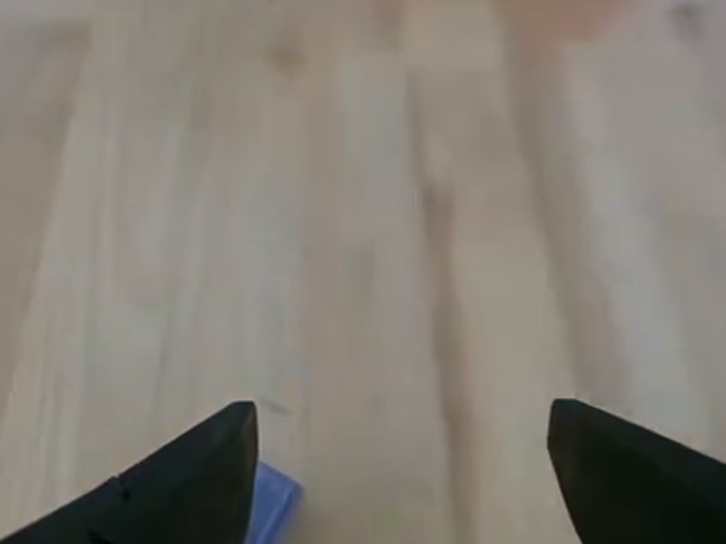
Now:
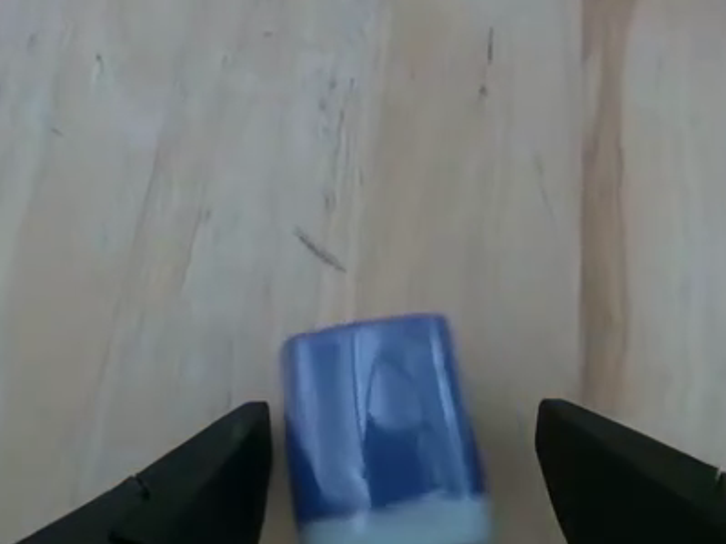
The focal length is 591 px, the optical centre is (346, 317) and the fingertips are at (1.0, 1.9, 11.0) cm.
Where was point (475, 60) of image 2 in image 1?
[362, 263]
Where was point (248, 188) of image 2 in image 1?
[224, 371]
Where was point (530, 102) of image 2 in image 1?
[399, 288]
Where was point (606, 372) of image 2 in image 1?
[464, 471]
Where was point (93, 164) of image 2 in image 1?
[121, 369]
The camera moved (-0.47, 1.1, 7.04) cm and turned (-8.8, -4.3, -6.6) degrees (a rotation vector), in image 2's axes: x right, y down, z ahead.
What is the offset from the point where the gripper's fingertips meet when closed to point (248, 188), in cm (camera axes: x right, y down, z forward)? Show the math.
In image 1: (224, 371)
Lens distortion: small
With the camera's turn undone = (224, 371) rotated by (8.8, 4.3, 6.6) degrees = (270, 268)
Shift in y = 268 - 188 = 80 px
Pixels from centre = 268 - 317 = -49 px
Depth = (focal length × move down - pixels from centre × move ahead) / shift = (591 × 1.1 - (-49) × 7.04) / 80 = (650.1 - (-344.96)) / 80 = 995.06 / 80 = 12.4 cm
Right of the camera = (x - centre x) × depth / focal length = (248 - 346) × 12.4 / 591 = -2.1 cm
Down from the camera = (y - centre y) × depth / focal length = (188 - 317) × 12.4 / 591 = -2.7 cm
Offset = (right, down, depth) - fingertips = (-2.1, -2.7, 12.4) - (1.0, 1.9, 11.0) = (-3.1, -4.6, 1.4) cm
Between the fingers? no
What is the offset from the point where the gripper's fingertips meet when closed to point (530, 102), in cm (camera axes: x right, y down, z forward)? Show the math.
In image 1: (399, 288)
Lens distortion: small
With the camera's turn undone = (399, 288) rotated by (8.8, 4.3, 6.6) degrees = (454, 204)
Shift in y = 204 - 102 = 102 px
Pixels from centre = 204 - 317 = -113 px
Depth = (focal length × move down - pixels from centre × move ahead) / shift = (591 × 1.1 - (-113) × 7.04) / 102 = (650.1 - (-795.52)) / 102 = 1445.62 / 102 = 14.2 cm
Right of the camera = (x - centre x) × depth / focal length = (530 - 346) × 14.2 / 591 = 4.4 cm
Down from the camera = (y - centre y) × depth / focal length = (102 - 317) × 14.2 / 591 = -5.2 cm
Offset = (right, down, depth) - fingertips = (4.4, -5.2, 14.2) - (1.0, 1.9, 11.0) = (3.4, -7.1, 3.2) cm
Between the fingers? no
